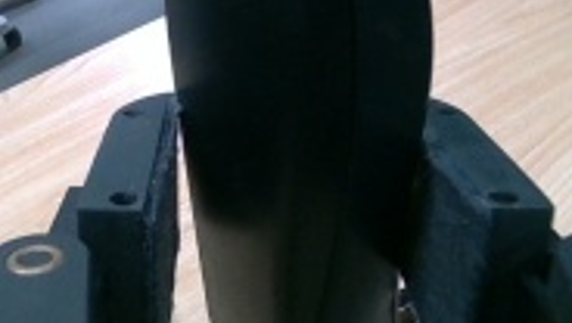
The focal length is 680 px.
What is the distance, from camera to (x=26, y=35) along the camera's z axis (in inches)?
77.15

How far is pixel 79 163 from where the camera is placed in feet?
1.49

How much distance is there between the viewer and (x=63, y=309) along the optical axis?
2.43 inches

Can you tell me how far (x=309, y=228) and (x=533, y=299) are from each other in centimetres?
2.5

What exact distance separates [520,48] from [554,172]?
0.416ft

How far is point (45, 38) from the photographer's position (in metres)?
1.92

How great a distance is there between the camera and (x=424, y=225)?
8.7cm

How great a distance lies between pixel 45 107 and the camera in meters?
0.52

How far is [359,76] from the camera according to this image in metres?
0.08

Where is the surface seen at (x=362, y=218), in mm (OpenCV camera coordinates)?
(9, 7, 84)

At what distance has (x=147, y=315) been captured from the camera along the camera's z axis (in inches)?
3.00

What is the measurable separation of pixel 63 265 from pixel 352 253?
0.04 metres

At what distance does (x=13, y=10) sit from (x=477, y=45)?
1.95m

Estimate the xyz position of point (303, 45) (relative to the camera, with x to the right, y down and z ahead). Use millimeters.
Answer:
(2, -13, 75)

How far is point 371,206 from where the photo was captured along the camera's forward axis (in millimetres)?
84

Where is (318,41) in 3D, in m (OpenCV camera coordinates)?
(0.003, -0.013, 0.075)

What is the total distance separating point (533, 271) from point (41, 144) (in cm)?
45.3
